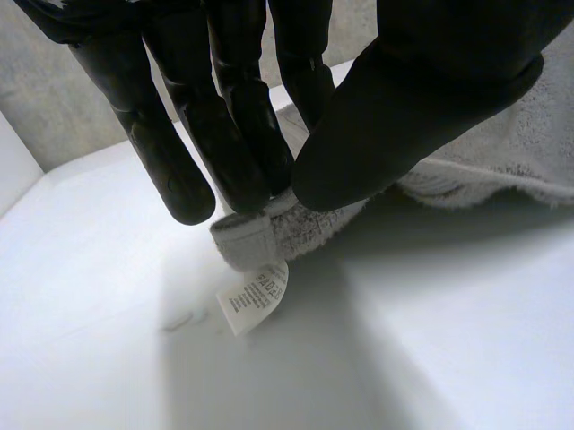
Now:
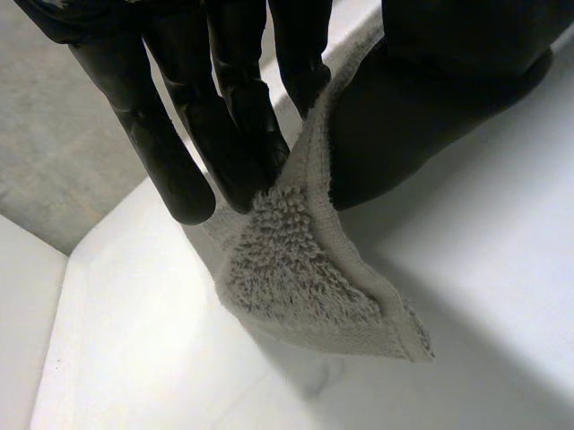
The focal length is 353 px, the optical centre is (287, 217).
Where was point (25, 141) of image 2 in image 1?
[50, 54]
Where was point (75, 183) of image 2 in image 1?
[81, 110]
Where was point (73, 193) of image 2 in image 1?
[74, 118]
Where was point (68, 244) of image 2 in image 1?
[50, 162]
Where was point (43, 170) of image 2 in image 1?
[56, 87]
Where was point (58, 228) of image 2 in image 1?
[48, 145]
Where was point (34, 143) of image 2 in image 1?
[58, 60]
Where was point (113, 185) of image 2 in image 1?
[114, 126]
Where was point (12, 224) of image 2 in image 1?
[6, 122]
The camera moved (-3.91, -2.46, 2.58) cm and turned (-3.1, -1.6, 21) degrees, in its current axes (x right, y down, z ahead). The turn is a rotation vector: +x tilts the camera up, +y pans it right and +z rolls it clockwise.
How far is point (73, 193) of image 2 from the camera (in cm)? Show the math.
Same point in image 1: (74, 118)
Lens distortion: small
With the camera's turn undone = (74, 118) rotated by (3.1, 1.6, -21) degrees = (60, 181)
Shift in x = 60 - 73 = -13 px
Pixels from centre = 60 - 287 = -227 px
Depth = (focal length * move right - pixels from centre * move ahead) / shift = (353 * (-3.91) - (-227) * 2.58) / (-13) = (-1380.23 - (-585.66)) / (-13) = -794.57 / (-13) = 61.1 cm
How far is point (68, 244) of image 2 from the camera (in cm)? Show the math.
Same point in image 1: (50, 162)
Lens distortion: small
With the camera's turn undone = (50, 162) rotated by (3.1, 1.6, -21) degrees = (56, 230)
Shift in y = 230 - 244 = -14 px
Pixels from centre = 230 - 217 = 13 px
Depth = (focal length * move down - pixels from centre * move ahead) / shift = (353 * (-2.46) - 13 * 2.58) / (-14) = (-868.38 - 33.54) / (-14) = -901.92 / (-14) = 64.4 cm
